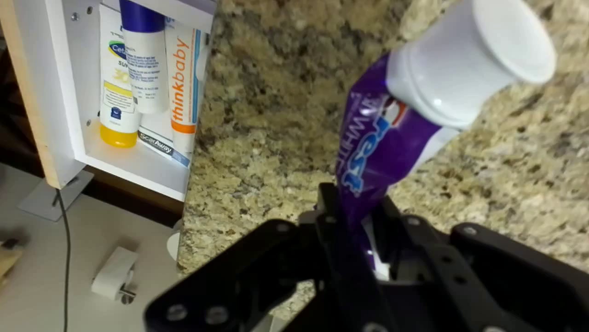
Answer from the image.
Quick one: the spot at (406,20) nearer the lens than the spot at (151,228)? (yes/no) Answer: yes
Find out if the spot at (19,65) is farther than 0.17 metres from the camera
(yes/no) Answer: yes
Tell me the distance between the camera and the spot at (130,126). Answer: 0.400 metres
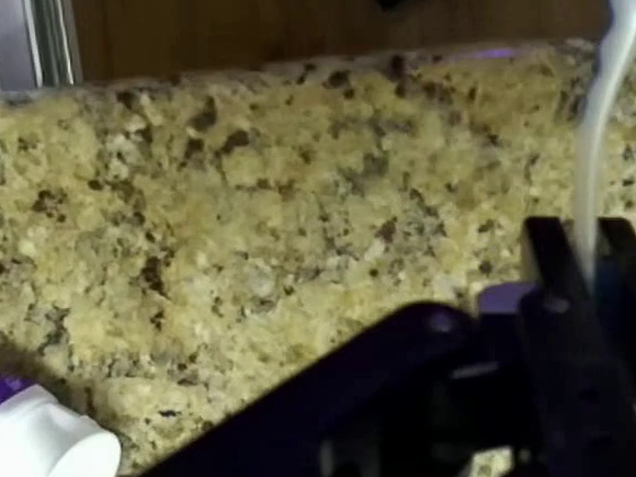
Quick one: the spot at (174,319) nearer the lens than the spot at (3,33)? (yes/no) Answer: yes
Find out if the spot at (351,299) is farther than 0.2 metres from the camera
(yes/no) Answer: yes
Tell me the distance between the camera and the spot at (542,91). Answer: 0.240 metres
